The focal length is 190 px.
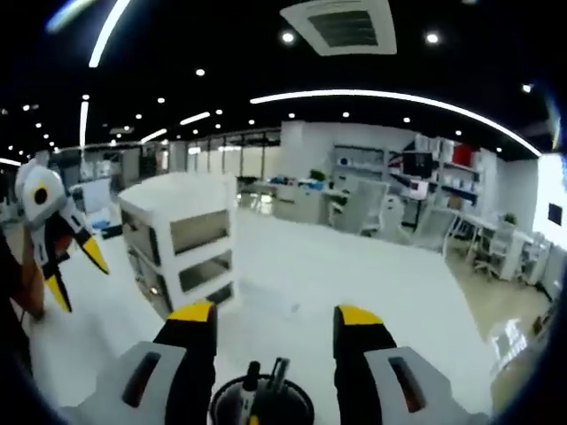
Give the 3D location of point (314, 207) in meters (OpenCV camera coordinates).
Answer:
(0.529, -0.169, 2.672)

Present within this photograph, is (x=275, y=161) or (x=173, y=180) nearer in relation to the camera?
(x=173, y=180)

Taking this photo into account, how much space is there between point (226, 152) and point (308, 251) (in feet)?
19.04

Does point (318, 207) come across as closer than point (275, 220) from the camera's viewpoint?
No

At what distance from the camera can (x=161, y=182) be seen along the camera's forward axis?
0.31 m

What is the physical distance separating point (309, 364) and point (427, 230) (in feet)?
5.48

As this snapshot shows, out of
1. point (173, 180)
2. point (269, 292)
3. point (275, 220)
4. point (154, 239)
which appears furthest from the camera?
point (275, 220)

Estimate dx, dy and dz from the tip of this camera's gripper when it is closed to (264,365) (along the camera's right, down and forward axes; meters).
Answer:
(-0.033, 0.170, 0.098)

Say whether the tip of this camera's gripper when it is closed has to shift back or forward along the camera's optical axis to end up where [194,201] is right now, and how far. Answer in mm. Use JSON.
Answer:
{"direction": "forward", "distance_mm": 120}

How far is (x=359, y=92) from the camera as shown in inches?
98.20

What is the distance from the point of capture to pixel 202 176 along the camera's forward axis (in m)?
0.30

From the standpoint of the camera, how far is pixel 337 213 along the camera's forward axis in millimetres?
2128

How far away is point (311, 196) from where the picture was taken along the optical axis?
267.6cm

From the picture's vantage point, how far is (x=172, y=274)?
22.8 cm

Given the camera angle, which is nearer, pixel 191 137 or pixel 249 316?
pixel 249 316

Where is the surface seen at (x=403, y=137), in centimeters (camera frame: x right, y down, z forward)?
(320.9, -209.6, 369.2)

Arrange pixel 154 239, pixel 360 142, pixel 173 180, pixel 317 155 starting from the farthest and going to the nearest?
pixel 317 155, pixel 360 142, pixel 173 180, pixel 154 239

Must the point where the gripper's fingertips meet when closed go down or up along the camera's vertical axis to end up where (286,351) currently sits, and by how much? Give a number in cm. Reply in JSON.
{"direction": "down", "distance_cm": 16.3}

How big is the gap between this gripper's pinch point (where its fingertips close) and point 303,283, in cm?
35.2

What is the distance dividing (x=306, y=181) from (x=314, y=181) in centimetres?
16.9

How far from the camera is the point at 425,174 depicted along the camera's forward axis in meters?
1.86

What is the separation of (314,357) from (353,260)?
0.41m

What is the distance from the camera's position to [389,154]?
12.755 feet

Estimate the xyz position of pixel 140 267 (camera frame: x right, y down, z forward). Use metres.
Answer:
(-0.258, 0.091, 0.274)

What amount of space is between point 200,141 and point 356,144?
4906mm

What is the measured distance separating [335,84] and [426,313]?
11.885 feet

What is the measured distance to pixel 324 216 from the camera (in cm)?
263.0
